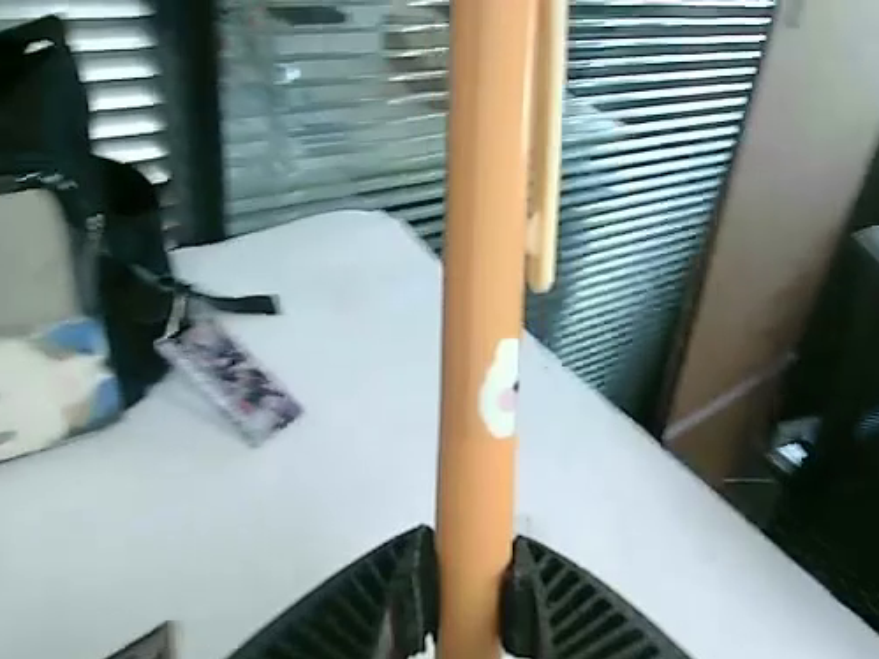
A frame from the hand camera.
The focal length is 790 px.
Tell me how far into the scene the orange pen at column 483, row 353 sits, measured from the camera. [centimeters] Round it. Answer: 12 centimeters
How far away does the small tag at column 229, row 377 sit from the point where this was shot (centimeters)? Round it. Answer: 56 centimeters
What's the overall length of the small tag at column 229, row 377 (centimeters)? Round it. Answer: 10 centimeters
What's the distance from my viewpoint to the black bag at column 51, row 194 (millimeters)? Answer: 416 millimeters
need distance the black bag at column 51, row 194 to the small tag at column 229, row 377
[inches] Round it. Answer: 7 inches
